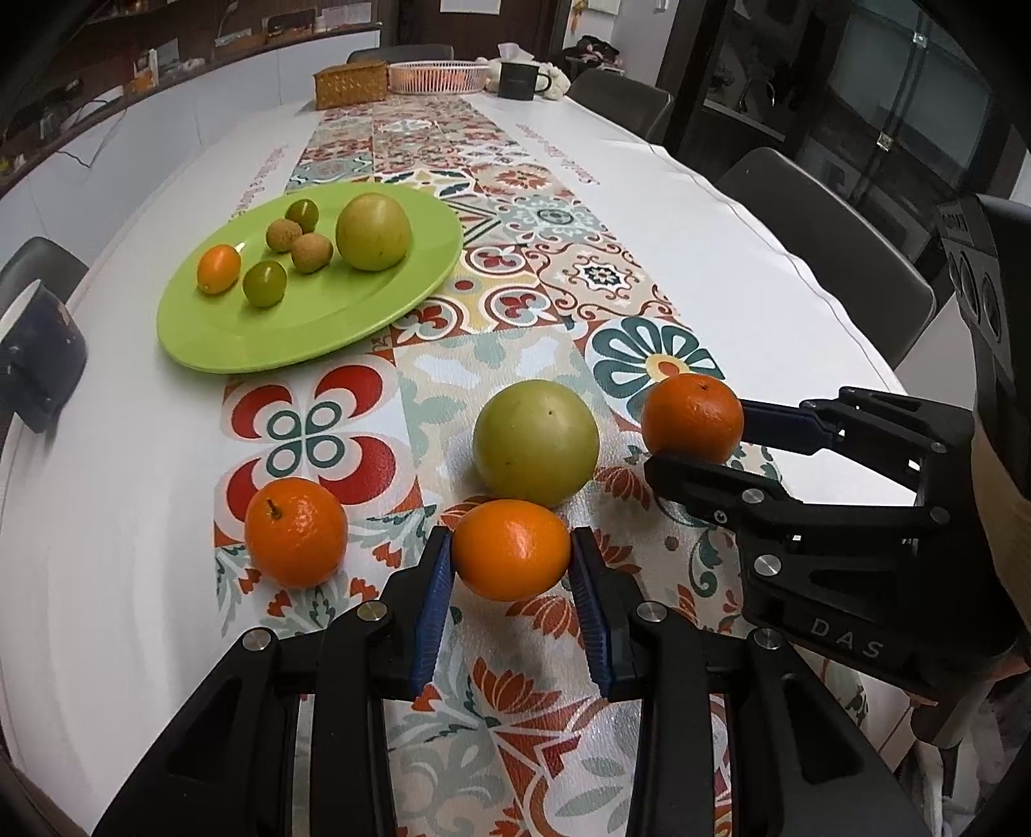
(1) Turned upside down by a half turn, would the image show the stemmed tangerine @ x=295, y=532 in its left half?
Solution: no
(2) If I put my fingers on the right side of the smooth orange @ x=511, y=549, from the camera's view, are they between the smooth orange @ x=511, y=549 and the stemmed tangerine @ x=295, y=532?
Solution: no
